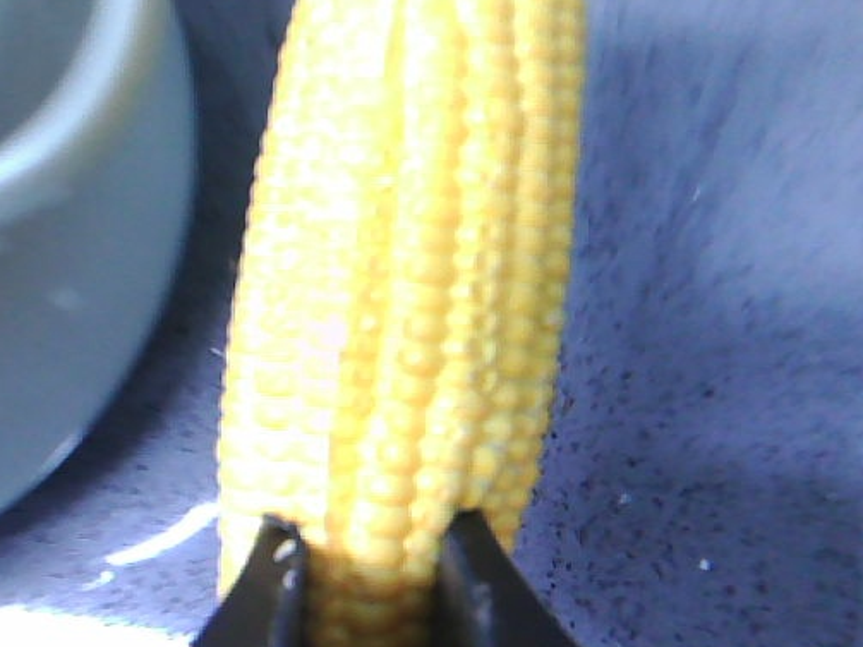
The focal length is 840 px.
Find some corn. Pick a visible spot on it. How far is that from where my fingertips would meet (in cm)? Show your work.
Where the fingertips would meet: pixel (354, 575), depth ≈ 11.7 cm
Corn: pixel (395, 332), depth ≈ 9.5 cm
Forward = object depth - fingertip depth = 9.5 - 11.7 = -2.2 cm
Right of the fingertips ≈ 0.4 cm
Down from the fingertips ≈ -3.4 cm
Distance = √(forward² + right² + down²) = √((-2.2)² + 0.4² + (-3.4)²) = 4.1 cm
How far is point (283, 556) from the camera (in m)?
0.10
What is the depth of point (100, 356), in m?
0.22
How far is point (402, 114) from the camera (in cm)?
9.5
